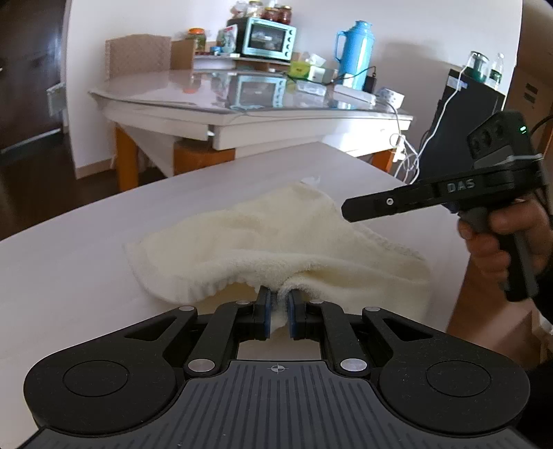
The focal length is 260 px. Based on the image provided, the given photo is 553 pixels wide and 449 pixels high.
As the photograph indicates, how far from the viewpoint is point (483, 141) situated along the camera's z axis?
7.36 inches

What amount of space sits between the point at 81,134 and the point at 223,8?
1.358m

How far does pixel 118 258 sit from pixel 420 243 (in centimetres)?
37.1

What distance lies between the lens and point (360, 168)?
0.491m

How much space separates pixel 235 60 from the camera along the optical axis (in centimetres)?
163.2

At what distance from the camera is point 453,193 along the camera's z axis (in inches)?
5.73

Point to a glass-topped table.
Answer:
[242,100]

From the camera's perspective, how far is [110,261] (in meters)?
0.214

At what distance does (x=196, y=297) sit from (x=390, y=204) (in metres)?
0.160

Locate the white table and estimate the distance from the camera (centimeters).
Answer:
[69,276], 18.6 centimeters

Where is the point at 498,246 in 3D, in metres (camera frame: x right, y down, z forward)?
(0.192, 0.017, 0.162)

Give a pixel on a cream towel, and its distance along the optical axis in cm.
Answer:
[277,242], 24.5 cm

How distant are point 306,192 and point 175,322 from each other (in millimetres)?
276

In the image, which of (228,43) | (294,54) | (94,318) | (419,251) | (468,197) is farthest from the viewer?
(294,54)

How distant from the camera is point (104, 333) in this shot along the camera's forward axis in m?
0.156

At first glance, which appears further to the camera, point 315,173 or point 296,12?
point 296,12

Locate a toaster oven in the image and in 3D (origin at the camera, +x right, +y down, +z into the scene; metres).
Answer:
(268, 38), at (-0.061, -1.371, 1.506)

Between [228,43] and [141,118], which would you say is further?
[228,43]

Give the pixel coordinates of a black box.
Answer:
[463,135]

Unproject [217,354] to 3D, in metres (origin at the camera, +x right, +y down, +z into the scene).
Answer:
(-0.016, 0.035, 0.064)

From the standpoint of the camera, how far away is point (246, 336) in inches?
3.70

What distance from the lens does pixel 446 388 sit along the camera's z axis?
44mm
